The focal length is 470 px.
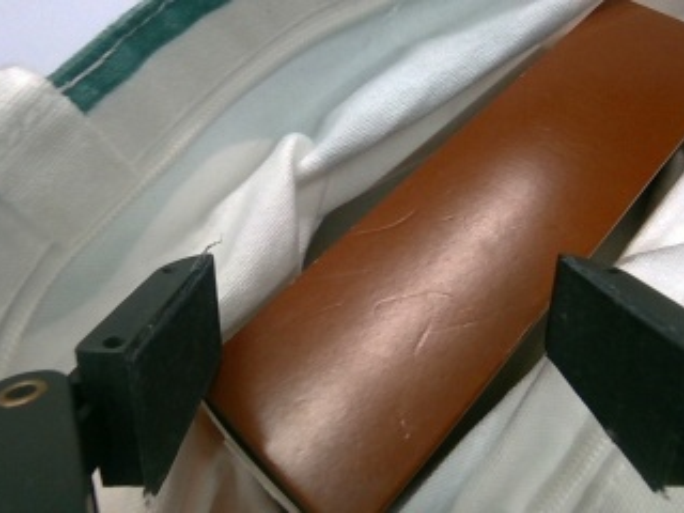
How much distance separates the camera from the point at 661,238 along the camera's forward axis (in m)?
0.15

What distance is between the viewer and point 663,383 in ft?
0.21

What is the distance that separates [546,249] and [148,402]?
0.317 feet

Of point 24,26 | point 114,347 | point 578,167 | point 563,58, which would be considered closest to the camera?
point 114,347

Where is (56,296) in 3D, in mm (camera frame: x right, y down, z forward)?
(-71, 10, 114)

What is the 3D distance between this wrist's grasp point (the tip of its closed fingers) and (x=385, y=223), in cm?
1.9

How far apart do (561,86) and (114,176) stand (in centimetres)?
13.2

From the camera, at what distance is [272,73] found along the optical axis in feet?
0.45

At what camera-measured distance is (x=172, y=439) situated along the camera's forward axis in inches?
2.90

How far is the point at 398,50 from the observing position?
14.7 centimetres

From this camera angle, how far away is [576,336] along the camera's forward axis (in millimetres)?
83

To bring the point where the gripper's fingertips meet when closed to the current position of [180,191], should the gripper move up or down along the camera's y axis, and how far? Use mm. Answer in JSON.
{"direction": "up", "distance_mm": 26}

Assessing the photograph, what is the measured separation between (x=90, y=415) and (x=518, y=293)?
9.2 cm

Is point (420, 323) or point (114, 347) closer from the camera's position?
point (114, 347)

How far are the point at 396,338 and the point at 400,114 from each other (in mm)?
74

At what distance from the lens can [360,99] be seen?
14.5cm

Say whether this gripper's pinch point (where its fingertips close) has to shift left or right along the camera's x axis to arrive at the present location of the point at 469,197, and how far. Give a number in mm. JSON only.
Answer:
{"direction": "right", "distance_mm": 26}

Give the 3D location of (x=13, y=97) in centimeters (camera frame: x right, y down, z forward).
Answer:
(-6.9, -3.3, 9.5)

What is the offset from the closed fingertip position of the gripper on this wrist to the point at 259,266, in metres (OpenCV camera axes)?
(-0.030, -0.005, 0.012)

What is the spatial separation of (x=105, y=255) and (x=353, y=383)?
0.07 m

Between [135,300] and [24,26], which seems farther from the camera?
[24,26]

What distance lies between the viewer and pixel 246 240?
0.416ft

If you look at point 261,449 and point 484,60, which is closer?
point 261,449

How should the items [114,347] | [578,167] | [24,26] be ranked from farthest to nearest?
[24,26], [578,167], [114,347]

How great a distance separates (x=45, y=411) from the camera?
5.7 cm

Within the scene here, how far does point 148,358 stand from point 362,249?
65 mm

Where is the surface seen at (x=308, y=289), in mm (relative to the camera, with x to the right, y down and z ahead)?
(-8, 8, 114)
